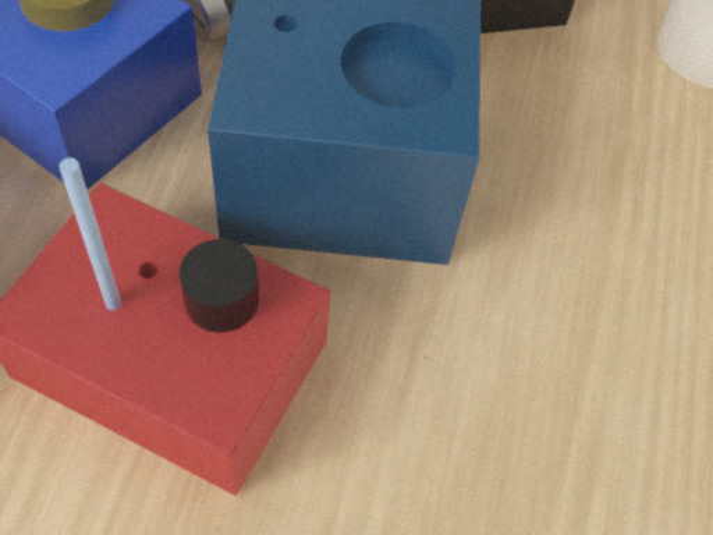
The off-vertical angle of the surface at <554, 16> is 0°.
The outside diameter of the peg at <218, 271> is 2.3 cm.
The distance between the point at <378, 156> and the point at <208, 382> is 8.6 cm.
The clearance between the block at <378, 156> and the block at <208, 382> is 1.8 cm.
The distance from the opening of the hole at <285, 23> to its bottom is 0.3 cm.
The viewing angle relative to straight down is 32°.
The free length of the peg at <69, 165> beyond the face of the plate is 6.7 cm.
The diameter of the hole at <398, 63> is 3.8 cm.
